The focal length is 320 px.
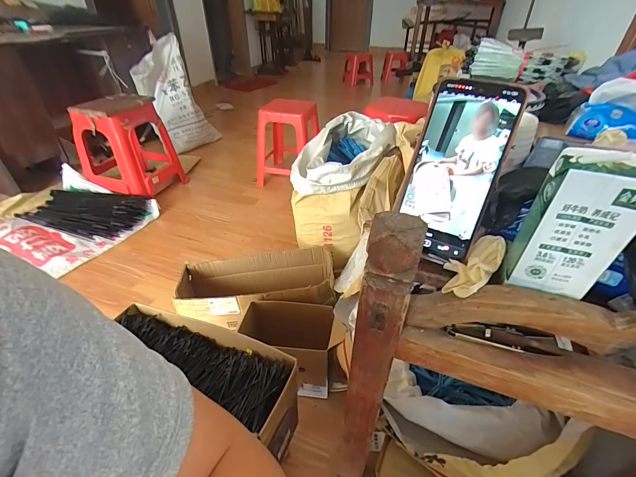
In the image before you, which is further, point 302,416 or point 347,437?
point 302,416

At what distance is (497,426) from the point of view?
447mm

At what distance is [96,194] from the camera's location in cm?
191.4

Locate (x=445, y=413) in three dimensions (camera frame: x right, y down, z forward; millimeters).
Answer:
(180, 248, 452)

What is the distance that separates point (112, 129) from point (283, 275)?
133.9 centimetres

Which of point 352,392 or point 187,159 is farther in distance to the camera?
point 187,159

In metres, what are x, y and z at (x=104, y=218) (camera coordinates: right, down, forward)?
(-1.139, -0.106, 1.707)

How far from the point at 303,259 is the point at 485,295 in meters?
0.882

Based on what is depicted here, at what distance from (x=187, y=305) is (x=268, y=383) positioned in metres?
0.513

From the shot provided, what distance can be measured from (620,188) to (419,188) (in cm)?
14.7

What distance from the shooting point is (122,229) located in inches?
66.36

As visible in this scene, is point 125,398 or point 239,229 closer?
point 125,398

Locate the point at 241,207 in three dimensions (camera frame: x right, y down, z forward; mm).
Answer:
(-451, -182, 1882)

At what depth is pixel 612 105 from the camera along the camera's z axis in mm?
593

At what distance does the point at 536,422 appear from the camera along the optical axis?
0.456 metres

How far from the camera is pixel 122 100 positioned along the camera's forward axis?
1903 mm

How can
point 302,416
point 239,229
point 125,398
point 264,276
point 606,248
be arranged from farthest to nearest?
point 239,229
point 264,276
point 302,416
point 606,248
point 125,398

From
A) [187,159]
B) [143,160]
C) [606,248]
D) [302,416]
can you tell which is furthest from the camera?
[187,159]

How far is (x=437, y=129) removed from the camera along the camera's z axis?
1.010 feet

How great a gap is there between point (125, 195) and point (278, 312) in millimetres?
1377

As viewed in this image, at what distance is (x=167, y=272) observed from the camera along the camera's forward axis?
56.25 inches

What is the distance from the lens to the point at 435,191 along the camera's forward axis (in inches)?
12.16

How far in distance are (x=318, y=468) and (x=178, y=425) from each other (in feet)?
2.457
